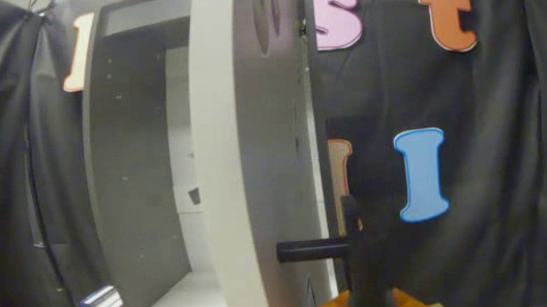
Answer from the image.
closer to camera: the surface at (260,306) or the surface at (170,173)? Return JSON. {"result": "surface at (260,306)"}
depth from camera for the surface at (526,155)
(in cm) No need to be exact. Return JSON. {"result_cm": 84}
i need the depth for the surface at (404,7)
(in cm) No need to be exact. Return JSON. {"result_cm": 90}
Order the surface at (465,244) and the surface at (183,40) by distance to the camera: which is closest? Return JSON. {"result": "surface at (183,40)"}
How far do you reckon the surface at (404,7) is from the surface at (170,173) in cm? No need to be exact. Return JSON. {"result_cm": 86}
Camera distance of the surface at (415,142) in cm? No need to be exact. Return JSON. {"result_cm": 90}
What's the as-the-crow-flies distance from the surface at (465,244) to the surface at (183,40) in cm? No need to be exact. Return JSON. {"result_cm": 102}
